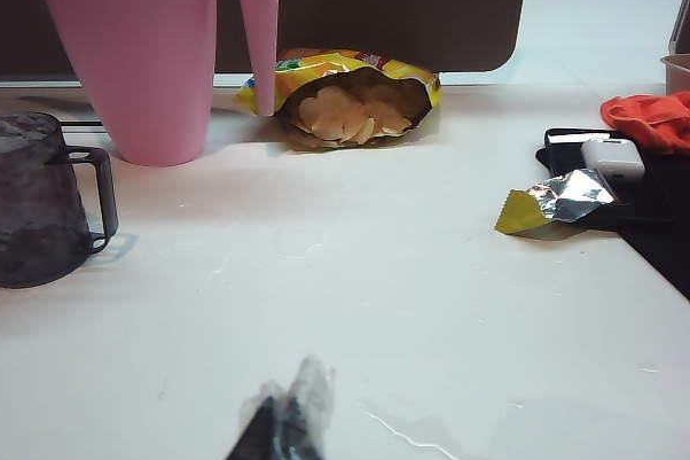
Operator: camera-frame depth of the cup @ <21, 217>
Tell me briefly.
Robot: Roughly 0.33 metres from the viewpoint.
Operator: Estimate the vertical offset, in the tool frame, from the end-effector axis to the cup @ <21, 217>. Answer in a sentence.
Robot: You'd move 0.10 metres down.
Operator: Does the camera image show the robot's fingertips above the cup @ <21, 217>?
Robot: No.
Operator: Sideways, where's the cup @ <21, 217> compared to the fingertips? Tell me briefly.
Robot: Estimate: 0.19 metres left.
